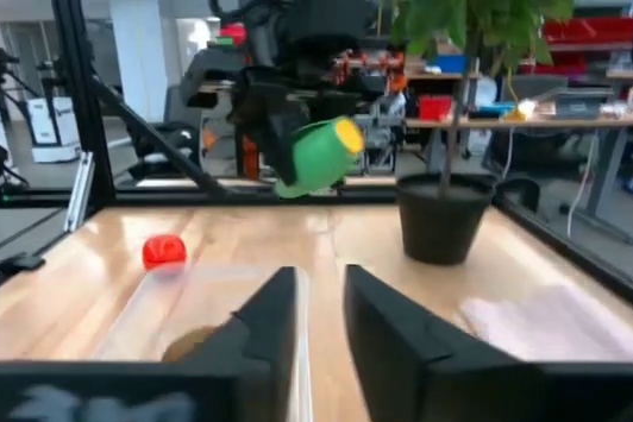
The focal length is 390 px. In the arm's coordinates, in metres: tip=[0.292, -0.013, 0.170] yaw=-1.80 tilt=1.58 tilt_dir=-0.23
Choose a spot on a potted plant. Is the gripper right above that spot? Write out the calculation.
Potted plant: at (444, 200)
Spot straight below the gripper: below the image
Error right in the image: about 0.175 m
Error up in the image: about 0.326 m
Image right, in the arm's axes = (cos(yaw), sin(yaw)) = (cos(-1.80), sin(-1.80)) = (-0.227, -0.974)
Image up, in the arm's axes = (-sin(yaw), cos(yaw)) = (0.974, -0.227)
Move = error right * image right + error up * image up = 0.175 * (-0.227, -0.974) + 0.326 * (0.974, -0.227) = (0.278, -0.244) m
New position = tip + move = (0.292, -0.013) + (0.278, -0.244) = (0.570, -0.257) m
Length of the move = sqrt(0.278^2 + (-0.244)^2) = 0.370 m
Lined up (within 0.02 m)? 0.370 >= 0.02, so no
